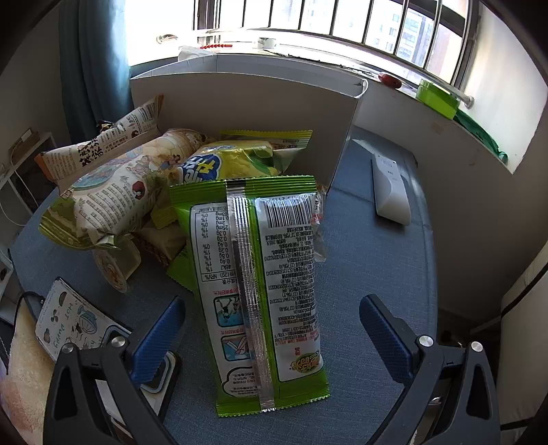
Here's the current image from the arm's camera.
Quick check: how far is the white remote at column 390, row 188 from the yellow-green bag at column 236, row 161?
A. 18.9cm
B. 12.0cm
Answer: A
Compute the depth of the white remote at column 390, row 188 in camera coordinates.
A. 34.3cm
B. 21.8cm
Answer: B
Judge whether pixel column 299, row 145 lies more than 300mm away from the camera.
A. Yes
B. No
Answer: B
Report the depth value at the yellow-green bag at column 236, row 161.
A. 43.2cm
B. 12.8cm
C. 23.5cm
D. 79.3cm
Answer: B
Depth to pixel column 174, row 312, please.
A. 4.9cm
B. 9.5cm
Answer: B
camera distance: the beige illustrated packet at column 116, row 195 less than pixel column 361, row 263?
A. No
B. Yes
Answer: B
